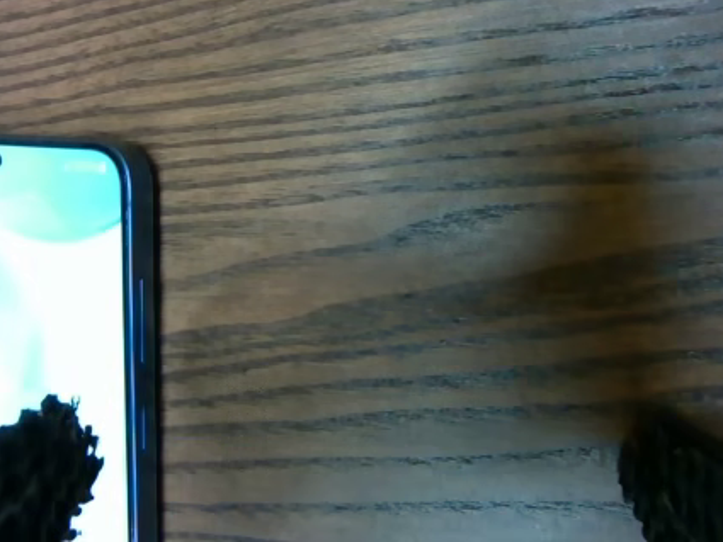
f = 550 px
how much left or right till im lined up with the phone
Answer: 7.9 cm to the left
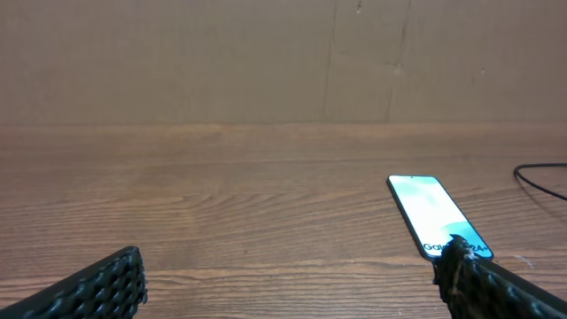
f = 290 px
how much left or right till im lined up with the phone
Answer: 18.9 cm to the right
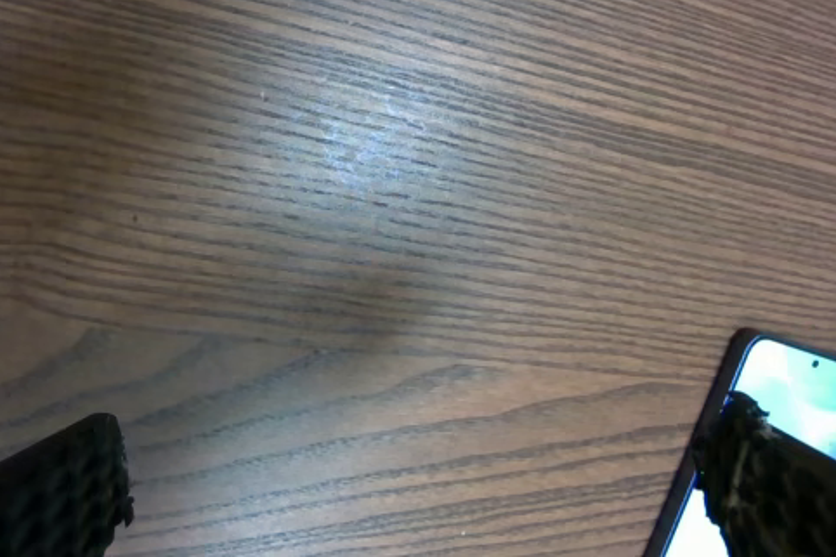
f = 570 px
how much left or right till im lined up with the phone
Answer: 17.0 cm to the right
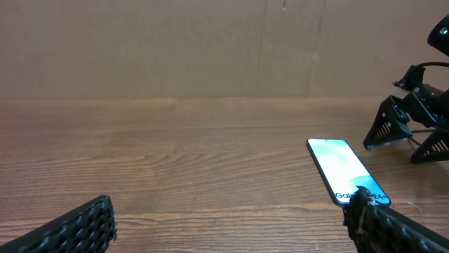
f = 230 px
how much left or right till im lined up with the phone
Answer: 18.8 cm to the right
